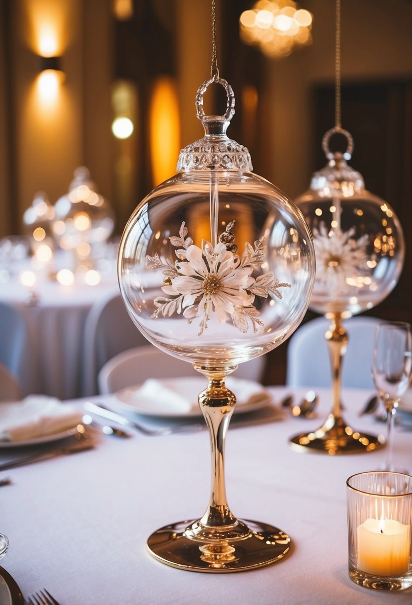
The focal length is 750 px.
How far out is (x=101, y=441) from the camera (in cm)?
139

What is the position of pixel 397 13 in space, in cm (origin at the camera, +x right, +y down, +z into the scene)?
(188, -283, 734)

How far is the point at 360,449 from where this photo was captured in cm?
133

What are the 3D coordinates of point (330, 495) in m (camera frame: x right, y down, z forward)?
(0.19, 0.29, 1.12)

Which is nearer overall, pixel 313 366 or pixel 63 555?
pixel 63 555

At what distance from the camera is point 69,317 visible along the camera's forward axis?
315cm

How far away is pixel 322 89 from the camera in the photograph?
754 cm

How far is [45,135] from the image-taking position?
6875 millimetres

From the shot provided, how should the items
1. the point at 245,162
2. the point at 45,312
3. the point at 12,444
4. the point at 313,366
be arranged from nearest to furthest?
the point at 245,162 < the point at 12,444 < the point at 313,366 < the point at 45,312

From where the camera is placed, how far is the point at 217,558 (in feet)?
2.93

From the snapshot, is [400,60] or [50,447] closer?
[50,447]

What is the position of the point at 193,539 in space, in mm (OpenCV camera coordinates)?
(-16, 297, 941)

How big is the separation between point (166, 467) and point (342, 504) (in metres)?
0.31

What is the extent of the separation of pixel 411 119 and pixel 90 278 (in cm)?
461

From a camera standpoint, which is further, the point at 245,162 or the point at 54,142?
the point at 54,142

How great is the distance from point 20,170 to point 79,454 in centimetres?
573

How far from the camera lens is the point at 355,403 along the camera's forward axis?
65.7 inches

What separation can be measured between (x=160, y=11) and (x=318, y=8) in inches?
65.4

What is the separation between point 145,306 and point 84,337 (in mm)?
2305

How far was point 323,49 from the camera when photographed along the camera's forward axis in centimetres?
753

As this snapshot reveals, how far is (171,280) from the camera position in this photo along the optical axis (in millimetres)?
870

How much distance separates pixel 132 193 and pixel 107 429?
5.83 metres

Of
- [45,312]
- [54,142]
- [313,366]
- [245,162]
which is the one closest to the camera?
[245,162]
